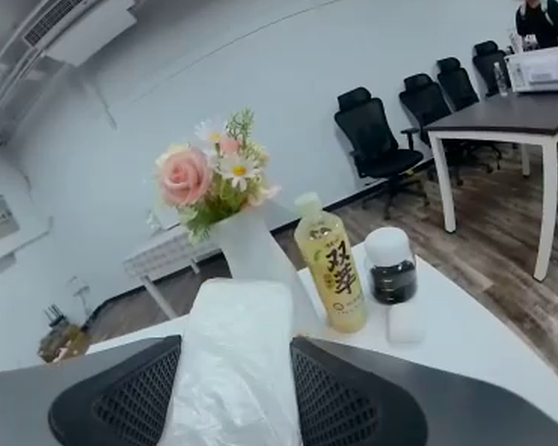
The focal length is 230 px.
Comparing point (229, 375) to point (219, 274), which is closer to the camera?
point (229, 375)

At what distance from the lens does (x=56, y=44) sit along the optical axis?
111.3 cm

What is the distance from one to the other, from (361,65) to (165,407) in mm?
2890

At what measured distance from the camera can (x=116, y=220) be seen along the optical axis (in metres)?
2.319

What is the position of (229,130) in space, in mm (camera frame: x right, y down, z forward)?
(-36, -72, 166)

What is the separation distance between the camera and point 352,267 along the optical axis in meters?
0.288

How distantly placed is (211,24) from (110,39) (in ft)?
3.514

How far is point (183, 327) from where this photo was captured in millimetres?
471

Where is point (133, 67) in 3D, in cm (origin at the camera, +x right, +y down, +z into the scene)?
(-148.1, -171.4, 184.4)

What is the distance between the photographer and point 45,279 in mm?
1893

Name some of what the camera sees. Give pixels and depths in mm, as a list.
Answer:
- small dark jar [392, 268]: 313 mm
- yellow drink bottle [334, 268]: 275 mm
- pack [229, 374]: 94 mm

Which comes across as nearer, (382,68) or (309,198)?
(309,198)

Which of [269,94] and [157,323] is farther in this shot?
[269,94]

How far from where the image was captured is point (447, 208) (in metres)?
1.398

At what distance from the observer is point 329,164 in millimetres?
2451

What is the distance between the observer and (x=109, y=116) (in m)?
1.963

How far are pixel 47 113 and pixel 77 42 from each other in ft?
3.820

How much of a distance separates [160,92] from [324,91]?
1715 millimetres
